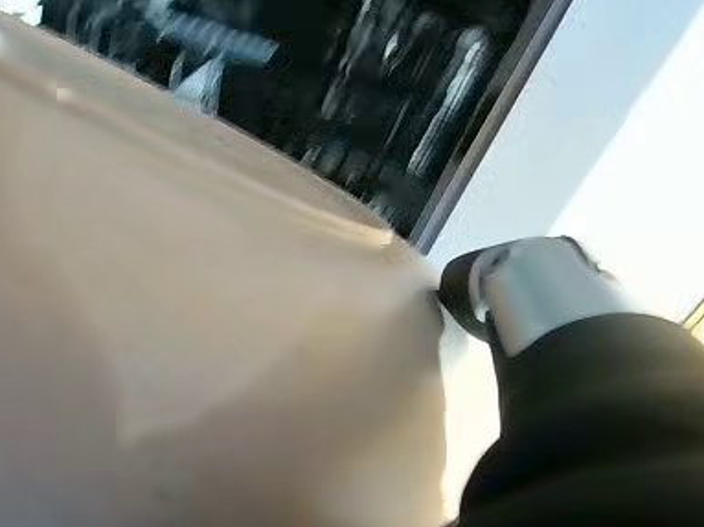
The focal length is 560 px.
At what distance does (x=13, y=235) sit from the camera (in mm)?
73

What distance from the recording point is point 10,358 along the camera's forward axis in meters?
0.072

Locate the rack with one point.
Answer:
(293, 11)

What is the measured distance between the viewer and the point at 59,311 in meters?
0.075

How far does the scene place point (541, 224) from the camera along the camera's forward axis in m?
0.231

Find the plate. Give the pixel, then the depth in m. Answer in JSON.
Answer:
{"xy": [15, 269], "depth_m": 0.073}

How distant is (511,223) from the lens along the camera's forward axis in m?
0.235

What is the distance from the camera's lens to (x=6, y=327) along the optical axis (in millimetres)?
71
